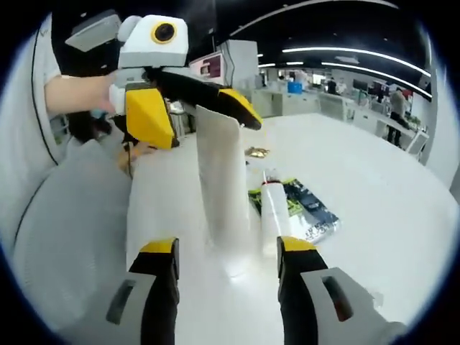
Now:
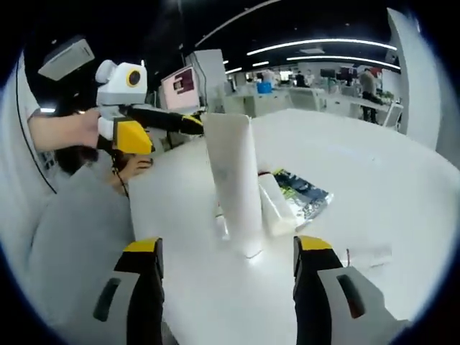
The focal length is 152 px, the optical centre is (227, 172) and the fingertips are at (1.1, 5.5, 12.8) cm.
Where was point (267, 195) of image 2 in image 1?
[273, 208]
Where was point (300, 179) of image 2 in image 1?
[311, 195]
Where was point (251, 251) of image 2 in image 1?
[235, 269]
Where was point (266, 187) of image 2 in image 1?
[273, 198]
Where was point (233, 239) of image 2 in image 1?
[218, 248]
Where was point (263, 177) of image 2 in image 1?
[272, 185]
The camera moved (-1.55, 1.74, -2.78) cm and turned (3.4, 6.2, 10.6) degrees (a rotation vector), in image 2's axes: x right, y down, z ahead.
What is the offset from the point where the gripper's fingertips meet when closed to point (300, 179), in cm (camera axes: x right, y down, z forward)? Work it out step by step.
Same point in image 1: (311, 195)
Lens distortion: large, but it has little effect on this depth
Corrected for the turn = (311, 195) rotated by (-3.4, -6.2, -10.6) degrees = (295, 189)
Parallax in y = 189 - 179 = 10 px
Pixels from centre = 189 - 172 = 17 px
Depth = (focal length * move down - pixels from centre * move ahead) / parallax = (152 * 1.74 - 17 * (-2.78)) / 10 = (264.48 - (-47.26)) / 10 = 311.74 / 10 = 31.2 cm
Right of the camera: about 16.1 cm
Down from the camera: about 1.4 cm
From the fingertips = (right, down, depth) - fingertips = (16.1, 1.4, 31.2) - (1.1, 5.5, 12.8) = (15.0, -4.1, 18.4) cm
If I closed now, would that point be between the fingertips? no
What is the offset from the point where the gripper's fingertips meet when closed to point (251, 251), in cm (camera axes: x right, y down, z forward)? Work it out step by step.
Same point in image 1: (235, 269)
Lens distortion: too large to triangulate
Estimated depth: about 15.6 cm
Right of the camera: about 2.7 cm
Down from the camera: about 9.0 cm
From the fingertips = (right, down, depth) - fingertips = (2.7, 9.0, 15.6) - (1.1, 5.5, 12.8) = (1.6, 3.5, 2.8) cm
If I closed now, would that point be between the fingertips? no
